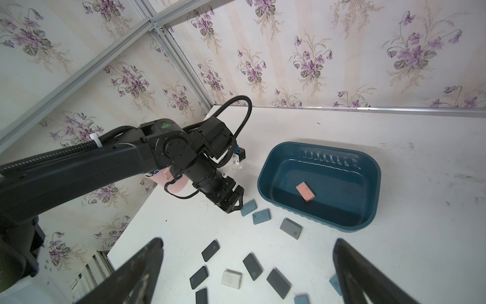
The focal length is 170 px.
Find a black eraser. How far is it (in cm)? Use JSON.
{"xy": [200, 276], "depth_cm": 41.8}
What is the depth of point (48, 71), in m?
0.469
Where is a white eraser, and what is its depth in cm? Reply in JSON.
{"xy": [231, 279], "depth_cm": 38.7}
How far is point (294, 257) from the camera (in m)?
0.366
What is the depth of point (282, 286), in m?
0.341
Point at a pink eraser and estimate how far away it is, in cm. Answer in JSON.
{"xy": [302, 189], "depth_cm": 42.9}
